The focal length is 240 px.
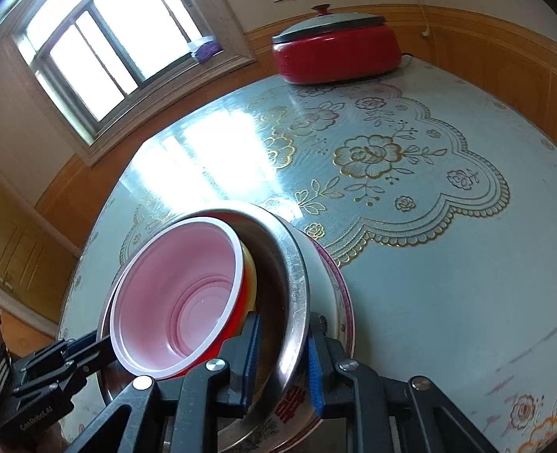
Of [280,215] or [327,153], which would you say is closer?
[280,215]

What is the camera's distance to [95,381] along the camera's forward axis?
20.2 centimetres

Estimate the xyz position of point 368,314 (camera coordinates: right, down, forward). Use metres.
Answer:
(0.067, 0.064, 0.161)

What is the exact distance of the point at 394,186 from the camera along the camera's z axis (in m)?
0.229

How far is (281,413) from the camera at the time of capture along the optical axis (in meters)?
0.090

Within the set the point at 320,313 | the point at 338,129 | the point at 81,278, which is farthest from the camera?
the point at 81,278

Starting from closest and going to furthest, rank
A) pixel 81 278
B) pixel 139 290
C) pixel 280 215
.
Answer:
1. pixel 139 290
2. pixel 280 215
3. pixel 81 278

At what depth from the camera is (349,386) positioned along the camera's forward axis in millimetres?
65

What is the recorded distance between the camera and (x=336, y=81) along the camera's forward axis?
19.06 inches

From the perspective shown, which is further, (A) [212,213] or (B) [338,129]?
(B) [338,129]

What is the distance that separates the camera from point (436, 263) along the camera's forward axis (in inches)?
6.42

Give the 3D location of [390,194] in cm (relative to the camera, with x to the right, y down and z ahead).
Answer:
(11.2, -3.5, 22.5)

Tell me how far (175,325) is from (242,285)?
92 millimetres

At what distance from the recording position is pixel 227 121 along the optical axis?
52.9cm

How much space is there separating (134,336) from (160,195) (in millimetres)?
330

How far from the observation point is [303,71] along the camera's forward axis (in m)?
0.471

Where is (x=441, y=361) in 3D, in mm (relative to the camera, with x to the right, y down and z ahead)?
(112, 88, 117)

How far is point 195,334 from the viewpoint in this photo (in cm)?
16.0

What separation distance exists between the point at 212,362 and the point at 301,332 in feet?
0.134

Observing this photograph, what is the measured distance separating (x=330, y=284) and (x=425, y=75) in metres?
0.562

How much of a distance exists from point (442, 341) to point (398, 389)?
0.101 metres

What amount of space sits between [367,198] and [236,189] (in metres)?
0.174

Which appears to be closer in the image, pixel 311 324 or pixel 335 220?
pixel 311 324
